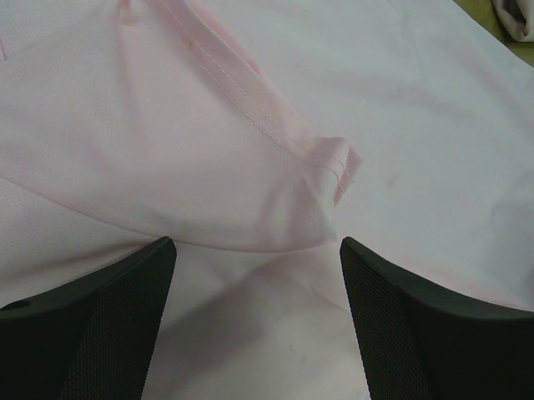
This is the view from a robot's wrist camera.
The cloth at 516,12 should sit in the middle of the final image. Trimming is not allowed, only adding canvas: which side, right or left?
right

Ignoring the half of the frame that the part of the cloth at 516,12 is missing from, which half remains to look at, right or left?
right

